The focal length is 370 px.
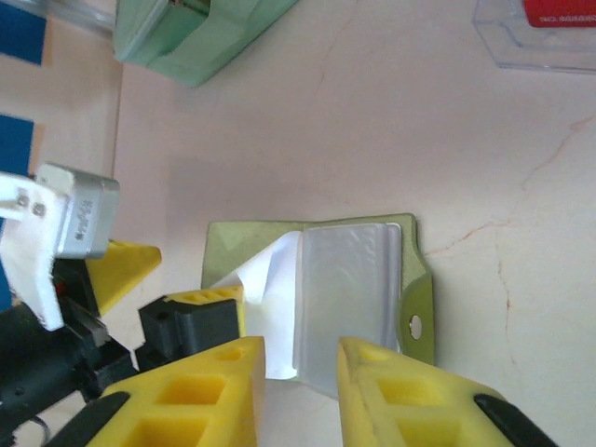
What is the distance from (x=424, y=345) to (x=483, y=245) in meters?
0.054

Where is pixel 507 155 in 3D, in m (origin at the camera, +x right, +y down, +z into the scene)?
(0.093, -0.030, 0.160)

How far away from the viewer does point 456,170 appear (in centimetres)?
17.7

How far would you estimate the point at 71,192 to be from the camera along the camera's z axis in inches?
6.63

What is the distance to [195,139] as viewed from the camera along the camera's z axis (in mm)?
417

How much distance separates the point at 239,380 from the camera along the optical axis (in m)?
0.069

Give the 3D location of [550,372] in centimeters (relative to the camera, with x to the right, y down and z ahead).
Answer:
(9.8, 5.7, 14.0)

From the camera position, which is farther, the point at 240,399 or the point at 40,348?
the point at 40,348

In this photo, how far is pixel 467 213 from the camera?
0.171m

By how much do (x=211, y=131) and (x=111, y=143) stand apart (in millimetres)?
450

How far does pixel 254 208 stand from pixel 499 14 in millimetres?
209

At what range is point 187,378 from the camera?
0.072 m

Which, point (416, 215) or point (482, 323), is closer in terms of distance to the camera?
point (482, 323)

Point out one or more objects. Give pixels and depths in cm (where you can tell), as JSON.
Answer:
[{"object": "clear acrylic rack", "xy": [535, 47]}, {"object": "curled white sheet", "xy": [271, 280], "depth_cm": 24.3}, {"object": "olive-green card holder", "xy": [219, 244]}]

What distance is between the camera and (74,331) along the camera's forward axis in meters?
0.177

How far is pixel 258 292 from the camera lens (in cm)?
24.1

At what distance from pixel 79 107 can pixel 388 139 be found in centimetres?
71.3

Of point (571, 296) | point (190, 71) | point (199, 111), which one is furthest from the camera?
point (199, 111)
